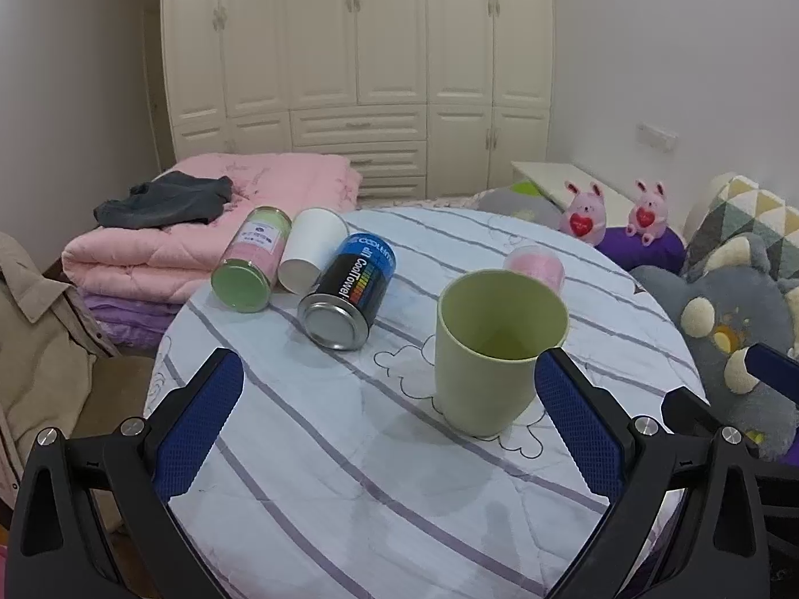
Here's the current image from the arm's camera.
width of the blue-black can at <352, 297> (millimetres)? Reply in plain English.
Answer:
The blue-black can at <352, 297> has a width of 61 millimetres.
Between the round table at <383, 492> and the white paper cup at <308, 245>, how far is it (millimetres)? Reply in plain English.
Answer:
The actual distance between the white paper cup at <308, 245> and the round table at <383, 492> is close to 252 millimetres.
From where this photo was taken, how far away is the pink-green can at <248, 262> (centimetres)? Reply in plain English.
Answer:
The pink-green can at <248, 262> has a depth from the camera of 32.6 centimetres.
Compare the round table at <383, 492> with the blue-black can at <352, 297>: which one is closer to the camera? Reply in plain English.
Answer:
In the comparison between the round table at <383, 492> and the blue-black can at <352, 297>, the closer to the camera is the round table.
